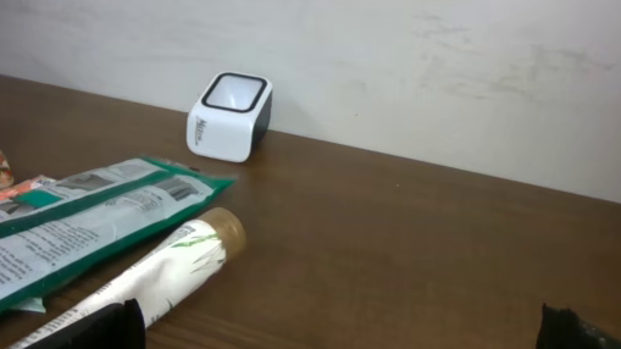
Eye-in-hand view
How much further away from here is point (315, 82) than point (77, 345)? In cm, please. 53.0
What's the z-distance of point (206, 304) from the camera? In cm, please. 31.8
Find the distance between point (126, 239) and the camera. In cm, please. 30.3
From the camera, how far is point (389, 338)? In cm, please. 30.4
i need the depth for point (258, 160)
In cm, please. 55.5
